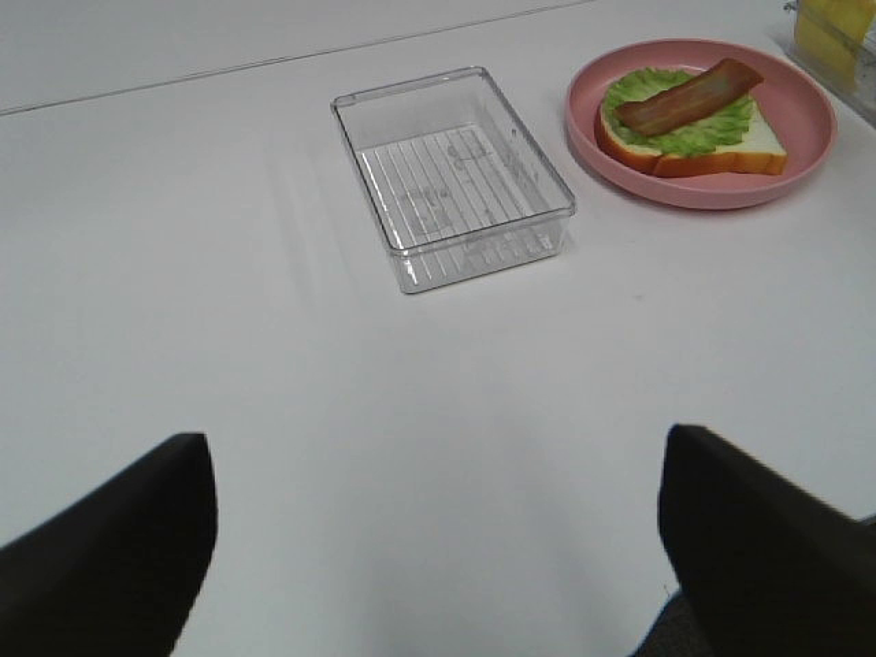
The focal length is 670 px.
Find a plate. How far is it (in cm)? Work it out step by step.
Position in the image: (798, 110)
Edges: (567, 124), (835, 124)
Apparent size = 835 - 567 = 268 px
Physical size ~ 20.3 cm
Depth = focal length * physical size / apparent size = 670 * 20.3 / 268 = 50.8 cm
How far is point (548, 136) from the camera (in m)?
0.586
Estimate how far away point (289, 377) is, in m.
0.431
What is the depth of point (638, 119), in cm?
54.3
